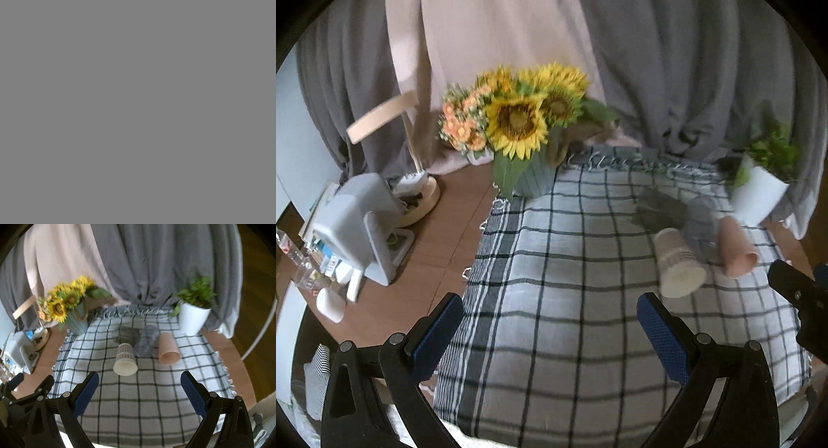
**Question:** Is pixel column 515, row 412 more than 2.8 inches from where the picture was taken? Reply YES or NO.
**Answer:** YES

